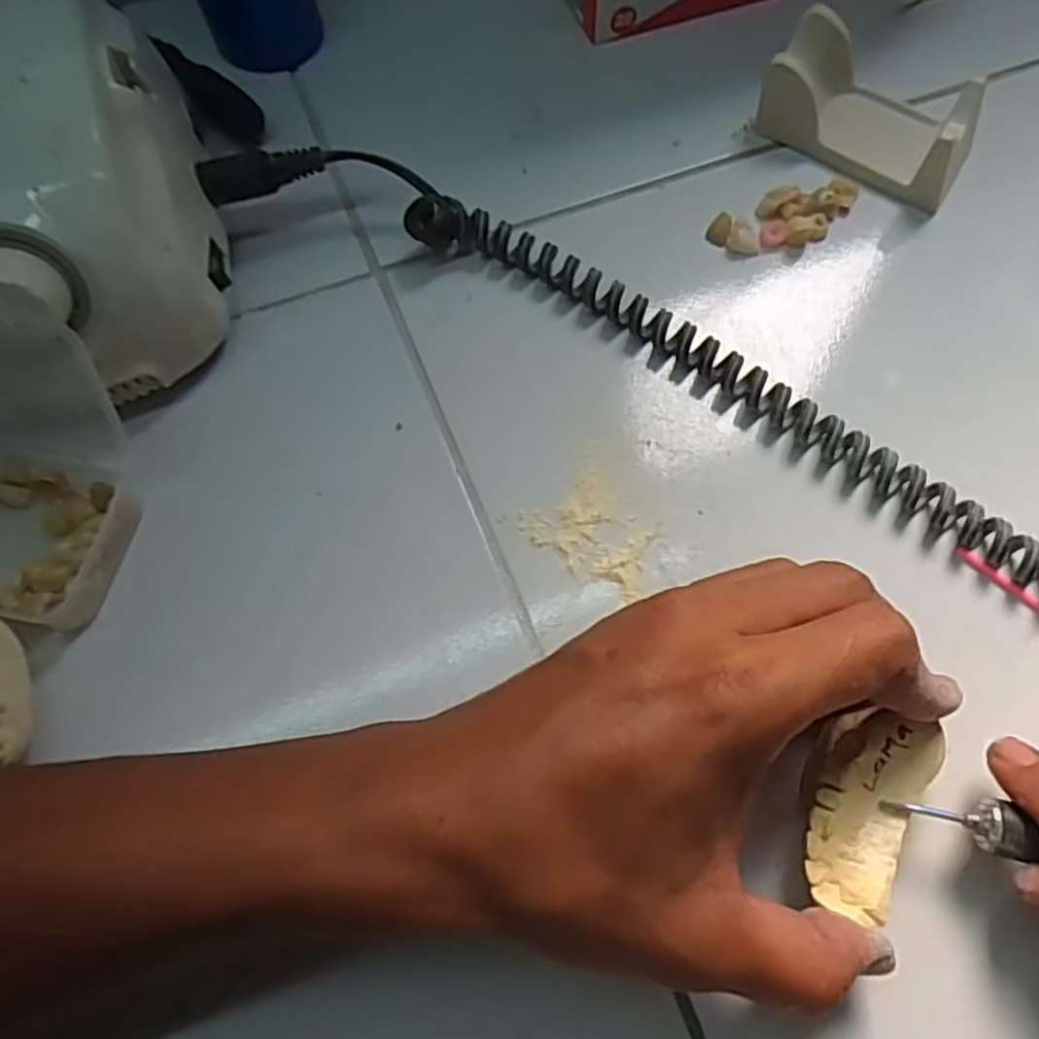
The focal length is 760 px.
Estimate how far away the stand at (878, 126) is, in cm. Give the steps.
Endpoints: (771, 59), (969, 152)
Real size: about 9.5 cm
Apparent size = sqrt((969 - 771)^2 + (152 - 59)^2) = 219 px
Distance from the camera = focal length * real size / apparent size = 760 * 9.5 / 219 = 33.0 cm
